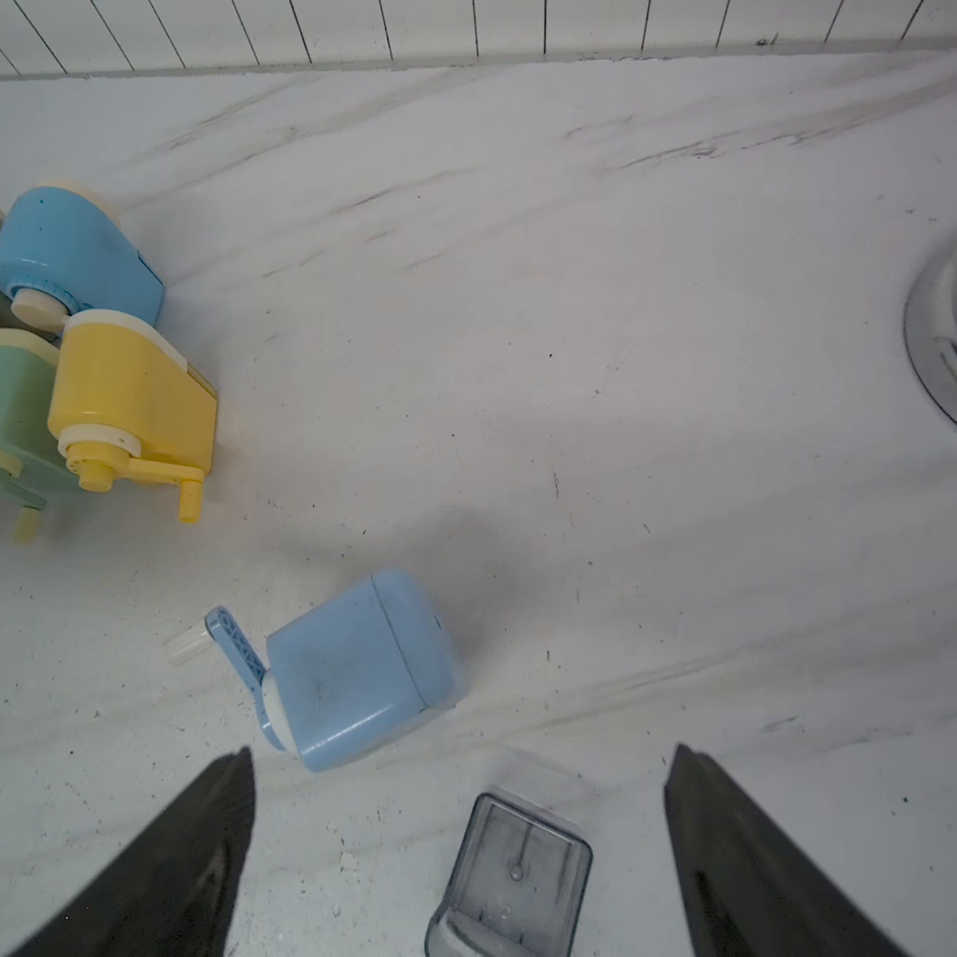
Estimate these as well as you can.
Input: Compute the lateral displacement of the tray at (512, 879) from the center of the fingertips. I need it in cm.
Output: right 2.2 centimetres
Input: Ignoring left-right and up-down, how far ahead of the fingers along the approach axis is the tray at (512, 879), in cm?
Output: roughly 7.7 centimetres
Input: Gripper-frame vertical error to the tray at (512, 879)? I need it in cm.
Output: down 16.7 centimetres
